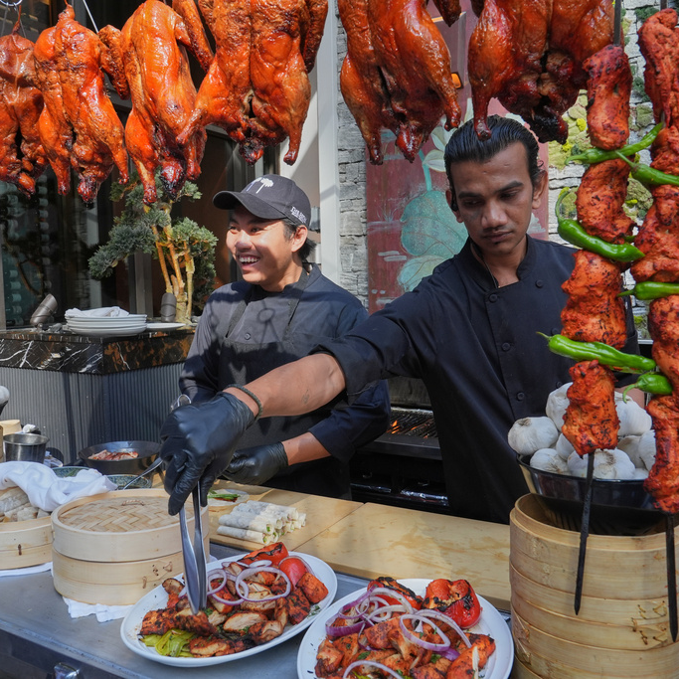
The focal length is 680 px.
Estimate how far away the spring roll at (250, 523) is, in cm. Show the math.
Edge pixels: (220, 517), (275, 527)
True span ≈ 10.4 cm
Span in the image = √((275 - 220)² + (527 - 517)²) = 56 px
Distance = focal length × true span / span in the image = 680 × 10.4 / 56 = 126.3 cm
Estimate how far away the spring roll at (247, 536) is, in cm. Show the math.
Edge pixels: (217, 529), (276, 541)
True span ≈ 10.6 cm
Span in the image = √((276 - 217)² + (541 - 529)²) = 60 px
Distance = focal length × true span / span in the image = 680 × 10.6 / 60 = 120.1 cm
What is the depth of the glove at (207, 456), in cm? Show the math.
Edge pixels: (236, 397), (168, 512)
True span ≈ 19.0 cm
Span in the image = √((236 - 168)² + (512 - 397)²) = 134 px
Distance = focal length × true span / span in the image = 680 × 19.0 / 134 = 96.4 cm
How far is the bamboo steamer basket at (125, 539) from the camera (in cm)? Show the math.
Edge pixels: (52, 546), (182, 546)
True span ≈ 21.5 cm
Span in the image = 182 - 52 = 130 px
Distance = focal length × true span / span in the image = 680 × 21.5 / 130 = 112.5 cm
